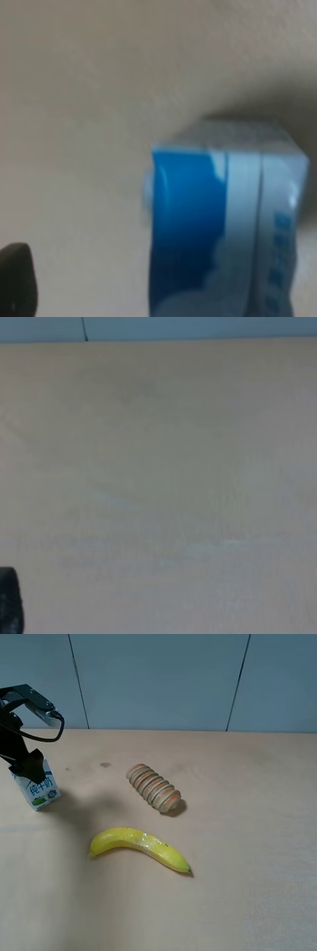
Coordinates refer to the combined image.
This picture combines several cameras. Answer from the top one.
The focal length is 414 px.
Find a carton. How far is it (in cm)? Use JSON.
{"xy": [224, 233], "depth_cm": 11.0}
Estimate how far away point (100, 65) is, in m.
0.21
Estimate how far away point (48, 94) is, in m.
0.21
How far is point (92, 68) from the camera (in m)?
0.21
